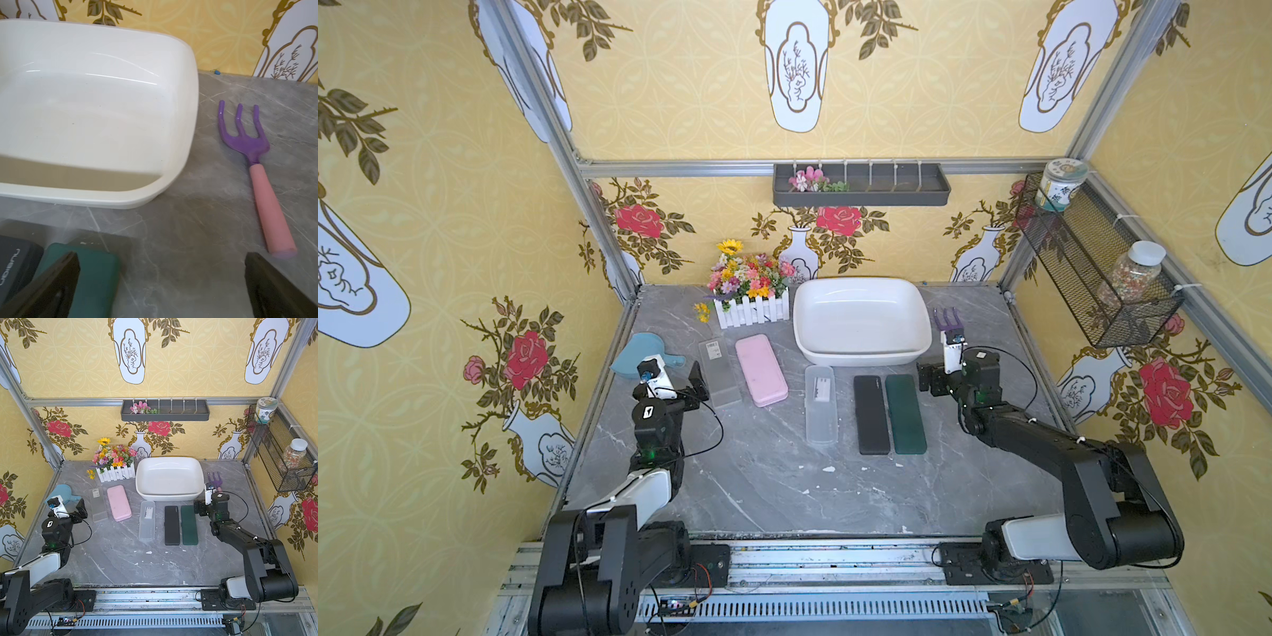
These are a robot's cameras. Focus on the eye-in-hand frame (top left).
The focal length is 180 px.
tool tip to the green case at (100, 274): 97 mm
